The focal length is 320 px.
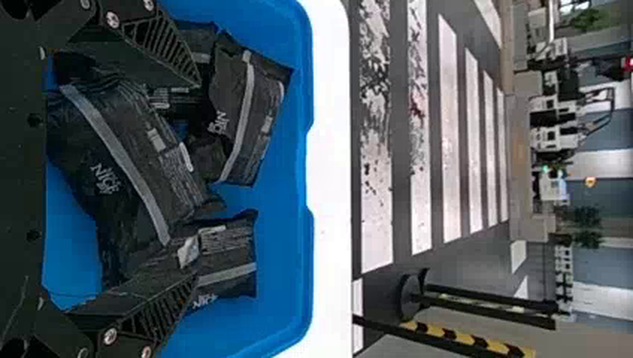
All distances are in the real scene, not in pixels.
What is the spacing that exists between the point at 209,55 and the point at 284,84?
0.07 m

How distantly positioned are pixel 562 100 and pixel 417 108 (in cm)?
763.1

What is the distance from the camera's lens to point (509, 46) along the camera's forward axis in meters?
5.74

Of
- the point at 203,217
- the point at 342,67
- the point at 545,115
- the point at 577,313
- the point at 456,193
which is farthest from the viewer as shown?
the point at 577,313

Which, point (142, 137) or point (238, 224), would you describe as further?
point (238, 224)

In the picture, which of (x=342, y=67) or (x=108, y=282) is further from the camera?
(x=342, y=67)

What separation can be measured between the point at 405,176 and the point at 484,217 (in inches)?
97.60

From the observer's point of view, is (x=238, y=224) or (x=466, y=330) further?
(x=466, y=330)

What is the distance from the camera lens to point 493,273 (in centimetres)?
461.4

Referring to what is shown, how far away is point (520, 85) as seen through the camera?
581.1cm

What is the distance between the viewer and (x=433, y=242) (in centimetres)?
284.2

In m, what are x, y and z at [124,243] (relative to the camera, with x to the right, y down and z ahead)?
(-0.137, 0.047, 0.228)

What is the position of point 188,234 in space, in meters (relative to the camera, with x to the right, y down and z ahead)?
(-0.105, 0.047, 0.264)

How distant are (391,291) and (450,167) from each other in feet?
5.26

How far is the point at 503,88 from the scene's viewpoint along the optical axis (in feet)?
18.68

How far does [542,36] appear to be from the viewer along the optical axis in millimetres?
7581

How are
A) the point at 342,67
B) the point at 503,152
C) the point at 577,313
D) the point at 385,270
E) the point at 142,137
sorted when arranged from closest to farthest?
the point at 142,137, the point at 342,67, the point at 385,270, the point at 503,152, the point at 577,313

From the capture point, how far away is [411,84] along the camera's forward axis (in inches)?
101.78

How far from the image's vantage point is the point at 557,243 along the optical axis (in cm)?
1153.0

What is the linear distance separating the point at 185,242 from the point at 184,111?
0.359 feet

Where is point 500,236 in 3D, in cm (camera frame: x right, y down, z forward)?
(290.5, 92.7, 506.8)

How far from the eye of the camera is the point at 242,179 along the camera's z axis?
30.6cm

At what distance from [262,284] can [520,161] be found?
7.29m
